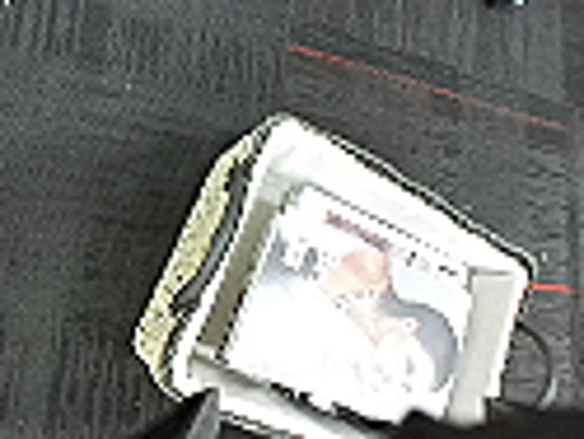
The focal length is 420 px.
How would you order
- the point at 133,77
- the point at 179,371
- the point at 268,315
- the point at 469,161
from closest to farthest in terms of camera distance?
the point at 179,371
the point at 268,315
the point at 133,77
the point at 469,161

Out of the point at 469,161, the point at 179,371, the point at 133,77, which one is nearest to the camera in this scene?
the point at 179,371

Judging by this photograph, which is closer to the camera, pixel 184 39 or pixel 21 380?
pixel 21 380

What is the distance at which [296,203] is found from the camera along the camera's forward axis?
0.506 metres

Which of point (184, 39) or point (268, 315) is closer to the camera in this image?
point (268, 315)

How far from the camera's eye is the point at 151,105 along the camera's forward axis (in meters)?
0.534

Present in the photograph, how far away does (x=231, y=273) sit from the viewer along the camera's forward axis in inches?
21.08

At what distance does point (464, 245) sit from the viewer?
20.78 inches

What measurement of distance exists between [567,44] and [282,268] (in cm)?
88.6

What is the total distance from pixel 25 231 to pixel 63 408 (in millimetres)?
204

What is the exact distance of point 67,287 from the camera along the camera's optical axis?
1.532 ft

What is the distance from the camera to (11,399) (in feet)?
1.412

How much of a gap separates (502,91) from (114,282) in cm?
76.9

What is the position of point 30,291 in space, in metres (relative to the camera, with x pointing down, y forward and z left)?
(0.081, 0.450, 0.293)

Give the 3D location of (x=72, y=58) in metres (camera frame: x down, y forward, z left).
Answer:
(-0.196, 0.499, 0.267)

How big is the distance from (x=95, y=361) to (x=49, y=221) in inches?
6.74

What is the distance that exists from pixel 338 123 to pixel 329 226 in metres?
0.251

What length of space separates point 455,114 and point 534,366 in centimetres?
48.1

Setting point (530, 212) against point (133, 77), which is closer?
point (133, 77)

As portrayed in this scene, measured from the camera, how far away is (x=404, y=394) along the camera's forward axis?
478mm

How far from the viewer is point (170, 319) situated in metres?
0.404

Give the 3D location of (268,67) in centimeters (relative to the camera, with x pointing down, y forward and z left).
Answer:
(-22.1, 61.4, 3.5)

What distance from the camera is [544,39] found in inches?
35.38
